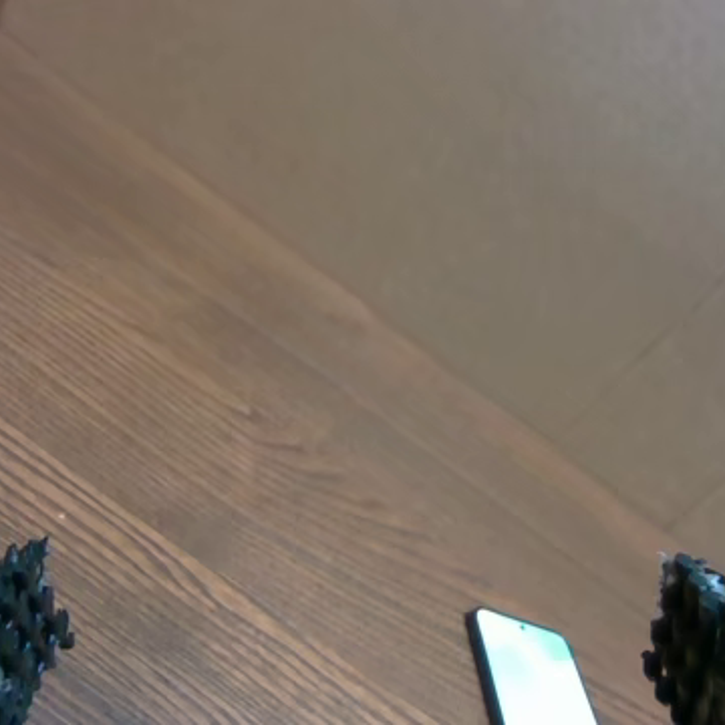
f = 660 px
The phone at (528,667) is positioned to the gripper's right.
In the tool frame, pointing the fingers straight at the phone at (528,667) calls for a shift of 3.6 inches to the right and 9.4 inches down.
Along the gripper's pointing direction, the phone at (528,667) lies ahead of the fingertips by 7.1 inches.
